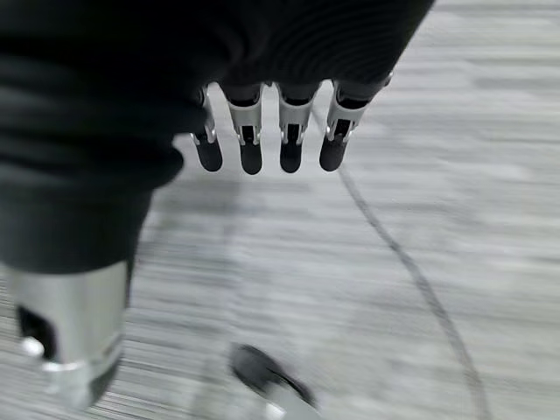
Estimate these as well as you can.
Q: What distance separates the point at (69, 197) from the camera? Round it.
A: 0.06 meters or so.
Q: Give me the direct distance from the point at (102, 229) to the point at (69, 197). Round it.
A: Just about 0.01 meters.
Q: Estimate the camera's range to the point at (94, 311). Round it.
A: 0.08 meters or so.
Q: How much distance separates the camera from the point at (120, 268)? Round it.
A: That's 0.08 meters.
